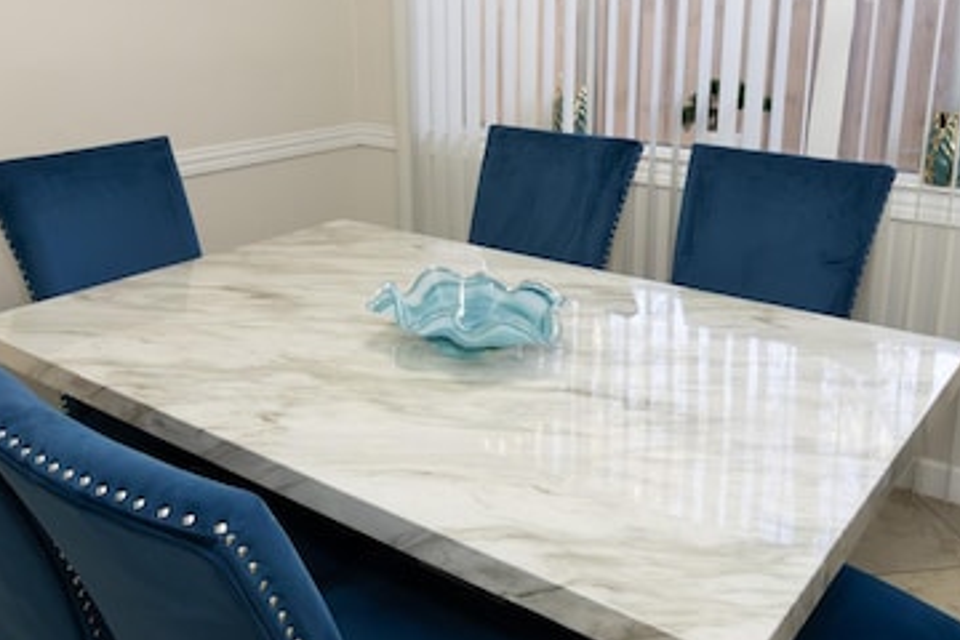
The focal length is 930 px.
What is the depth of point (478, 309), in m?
1.704
